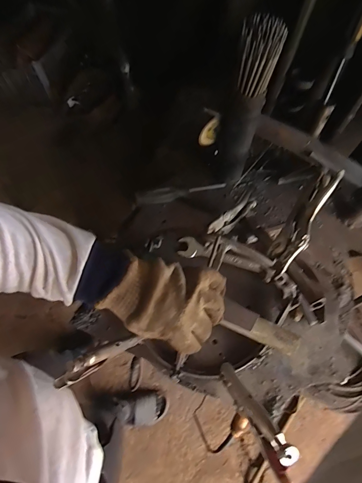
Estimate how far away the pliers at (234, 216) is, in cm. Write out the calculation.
Edges: (211, 234), (254, 199)
Real size across the view ≈ 9.0 cm
Size in the image = sqrt((254 - 211)^2 + (234 - 199)^2) = 55 px
Focal length ≈ 310 px
Depth = focal length * real size / size in the image = 310 * 9.0 / 55 = 50.7 cm
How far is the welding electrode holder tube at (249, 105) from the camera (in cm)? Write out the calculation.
Edges: (272, 15), (219, 180)
Real size across the view ≈ 28.1 cm
Size in the image = sqrt((272 - 219)^2 + (180 - 15)^2) = 173 px
Depth = focal length * real size / size in the image = 310 * 28.1 / 173 = 50.4 cm
